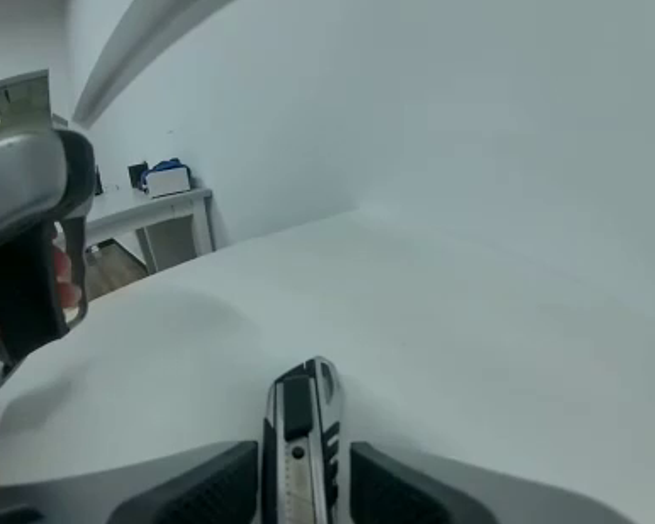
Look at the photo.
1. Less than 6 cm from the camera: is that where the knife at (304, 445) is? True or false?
false
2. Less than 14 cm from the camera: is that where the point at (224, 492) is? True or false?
true
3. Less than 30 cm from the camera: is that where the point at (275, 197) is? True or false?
false
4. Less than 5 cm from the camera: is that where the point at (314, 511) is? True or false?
false
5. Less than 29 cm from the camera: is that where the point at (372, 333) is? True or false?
true
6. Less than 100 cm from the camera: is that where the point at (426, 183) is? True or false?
true
